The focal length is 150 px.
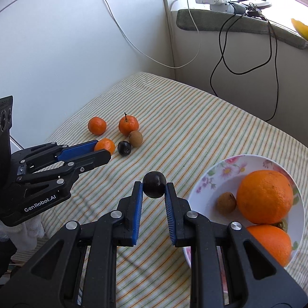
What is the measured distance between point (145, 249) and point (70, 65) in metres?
0.405

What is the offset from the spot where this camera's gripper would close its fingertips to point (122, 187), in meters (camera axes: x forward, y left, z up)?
(0.077, 0.045, -0.017)

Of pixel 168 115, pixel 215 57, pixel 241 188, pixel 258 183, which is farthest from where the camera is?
pixel 215 57

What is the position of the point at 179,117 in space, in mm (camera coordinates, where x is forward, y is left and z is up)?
(266, -49, 70)

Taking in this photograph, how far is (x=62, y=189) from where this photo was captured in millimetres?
96

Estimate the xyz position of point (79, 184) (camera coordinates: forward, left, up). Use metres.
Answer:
(0.222, 0.127, -0.053)

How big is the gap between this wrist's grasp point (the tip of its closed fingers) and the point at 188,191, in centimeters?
7.9

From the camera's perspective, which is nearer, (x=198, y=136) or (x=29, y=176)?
(x=29, y=176)

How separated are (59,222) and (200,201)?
0.728 ft

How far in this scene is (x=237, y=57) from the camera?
0.307 metres

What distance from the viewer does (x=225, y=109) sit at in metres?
0.260

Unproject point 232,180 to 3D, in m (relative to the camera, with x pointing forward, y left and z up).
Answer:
(0.167, -0.102, -0.035)

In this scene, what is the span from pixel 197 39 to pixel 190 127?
0.348 metres

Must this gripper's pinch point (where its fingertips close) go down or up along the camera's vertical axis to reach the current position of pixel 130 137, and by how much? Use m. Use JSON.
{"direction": "up", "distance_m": 0.060}

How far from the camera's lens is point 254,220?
0.111 meters

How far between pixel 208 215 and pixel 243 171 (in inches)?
2.88

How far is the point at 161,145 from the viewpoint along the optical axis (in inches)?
9.38

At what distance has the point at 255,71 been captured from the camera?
0.296 meters

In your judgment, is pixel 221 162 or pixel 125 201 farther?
pixel 221 162

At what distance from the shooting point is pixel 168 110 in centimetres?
28.5

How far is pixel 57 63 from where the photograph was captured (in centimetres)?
24.1

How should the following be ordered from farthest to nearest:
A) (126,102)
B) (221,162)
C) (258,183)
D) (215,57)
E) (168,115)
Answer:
(215,57) > (126,102) > (168,115) > (221,162) > (258,183)

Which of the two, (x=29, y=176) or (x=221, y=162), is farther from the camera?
(x=221, y=162)

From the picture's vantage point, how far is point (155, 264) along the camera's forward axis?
0.458ft

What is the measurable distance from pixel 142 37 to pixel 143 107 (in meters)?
0.275

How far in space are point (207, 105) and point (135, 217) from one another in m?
0.266

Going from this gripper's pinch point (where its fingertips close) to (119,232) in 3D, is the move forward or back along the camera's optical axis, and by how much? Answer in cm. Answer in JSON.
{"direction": "back", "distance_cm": 6.4}
